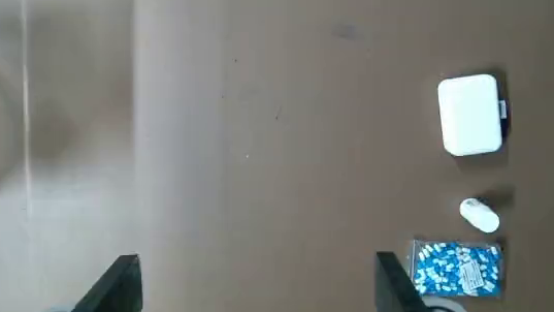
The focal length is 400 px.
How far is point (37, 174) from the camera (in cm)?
59.6
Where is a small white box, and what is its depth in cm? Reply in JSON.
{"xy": [468, 99], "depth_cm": 54.0}
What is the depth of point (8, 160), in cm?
59.5
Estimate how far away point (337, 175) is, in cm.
58.9
